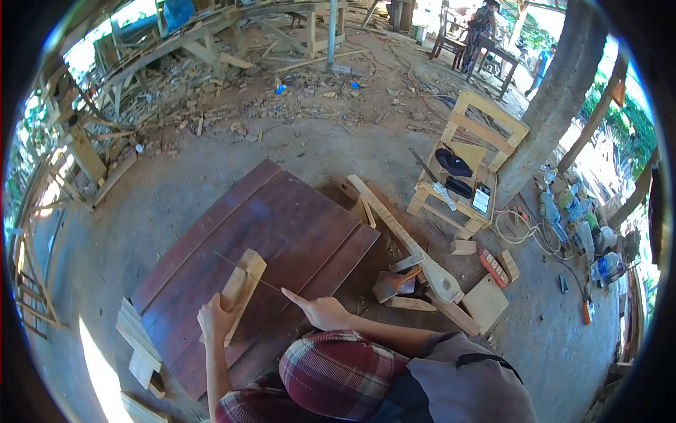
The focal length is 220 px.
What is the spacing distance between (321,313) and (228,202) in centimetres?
50.6

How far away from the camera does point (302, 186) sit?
0.73 meters

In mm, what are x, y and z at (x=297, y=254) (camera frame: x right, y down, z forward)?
(-111, 110, 609)

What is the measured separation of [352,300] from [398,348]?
1.191 ft

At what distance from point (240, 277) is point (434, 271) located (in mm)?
627

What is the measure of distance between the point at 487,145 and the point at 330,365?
185.4 centimetres

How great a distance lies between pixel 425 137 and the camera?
1.22 m

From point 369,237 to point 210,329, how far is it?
508 mm

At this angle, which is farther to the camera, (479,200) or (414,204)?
(414,204)

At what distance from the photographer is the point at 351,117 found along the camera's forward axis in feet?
4.26

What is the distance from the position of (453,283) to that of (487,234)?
40.8 cm

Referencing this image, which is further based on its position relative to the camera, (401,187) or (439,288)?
(401,187)

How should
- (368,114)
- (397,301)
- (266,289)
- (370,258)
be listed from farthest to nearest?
(368,114) > (370,258) > (397,301) > (266,289)

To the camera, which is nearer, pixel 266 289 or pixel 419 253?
pixel 266 289

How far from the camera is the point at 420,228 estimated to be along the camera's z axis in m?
0.87

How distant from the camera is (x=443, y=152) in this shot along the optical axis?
71.6 cm

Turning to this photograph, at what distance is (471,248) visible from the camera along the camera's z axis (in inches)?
30.79

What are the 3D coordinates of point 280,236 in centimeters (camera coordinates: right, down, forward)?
(-16.5, 6.2, 63.7)

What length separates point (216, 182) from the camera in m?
0.97

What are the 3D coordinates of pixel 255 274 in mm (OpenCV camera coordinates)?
(-213, 154, 533)

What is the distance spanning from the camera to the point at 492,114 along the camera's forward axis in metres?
0.60

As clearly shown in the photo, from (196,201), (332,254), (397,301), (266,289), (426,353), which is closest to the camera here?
(426,353)

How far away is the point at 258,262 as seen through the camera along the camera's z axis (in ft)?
1.75
